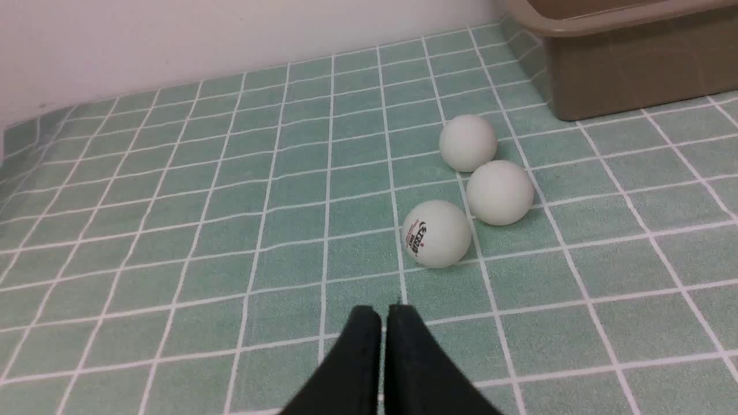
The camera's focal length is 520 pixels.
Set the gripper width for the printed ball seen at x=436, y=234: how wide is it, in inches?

1.6 in

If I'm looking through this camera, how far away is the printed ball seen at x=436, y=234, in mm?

295 mm

